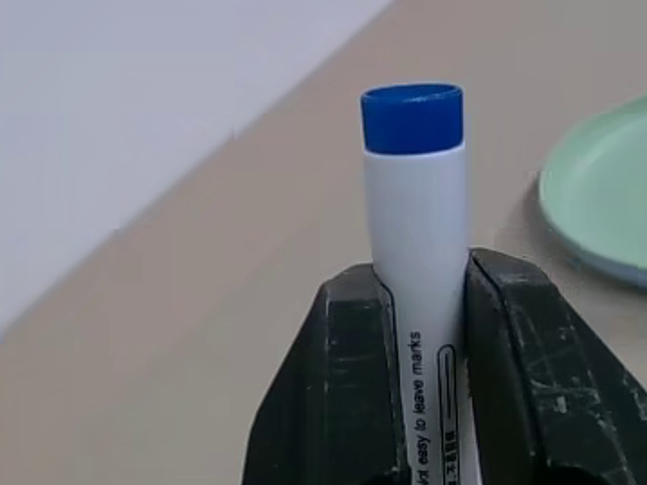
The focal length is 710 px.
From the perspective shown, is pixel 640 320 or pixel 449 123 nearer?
pixel 449 123

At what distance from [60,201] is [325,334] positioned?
587 millimetres

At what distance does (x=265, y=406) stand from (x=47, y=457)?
0.408 metres

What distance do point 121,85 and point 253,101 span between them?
0.508 feet

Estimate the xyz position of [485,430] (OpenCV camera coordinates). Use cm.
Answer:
(1.8, 2.1, 8.0)

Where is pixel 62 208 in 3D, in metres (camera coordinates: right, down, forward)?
(-0.225, -0.030, 0.619)

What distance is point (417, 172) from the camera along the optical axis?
0.286 feet

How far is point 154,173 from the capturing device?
681mm

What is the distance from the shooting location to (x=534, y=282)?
85 millimetres

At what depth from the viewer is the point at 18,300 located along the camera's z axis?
607mm

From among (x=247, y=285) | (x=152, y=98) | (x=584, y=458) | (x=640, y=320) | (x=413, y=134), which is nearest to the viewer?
(x=584, y=458)

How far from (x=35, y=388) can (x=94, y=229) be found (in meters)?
0.194

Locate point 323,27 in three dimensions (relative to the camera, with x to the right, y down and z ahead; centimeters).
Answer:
(0.0, -24.5, 80.0)

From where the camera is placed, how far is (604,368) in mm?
70

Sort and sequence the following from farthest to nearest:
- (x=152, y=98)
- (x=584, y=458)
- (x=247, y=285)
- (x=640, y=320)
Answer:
(x=152, y=98), (x=247, y=285), (x=640, y=320), (x=584, y=458)

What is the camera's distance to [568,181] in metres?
0.442

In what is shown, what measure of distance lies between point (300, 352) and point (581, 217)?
375 mm

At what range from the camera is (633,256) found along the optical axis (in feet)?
1.242

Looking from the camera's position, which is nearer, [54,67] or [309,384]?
[309,384]

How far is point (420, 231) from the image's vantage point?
3.52 inches

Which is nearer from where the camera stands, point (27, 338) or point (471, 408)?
point (471, 408)

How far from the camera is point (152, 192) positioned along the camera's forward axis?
683 mm
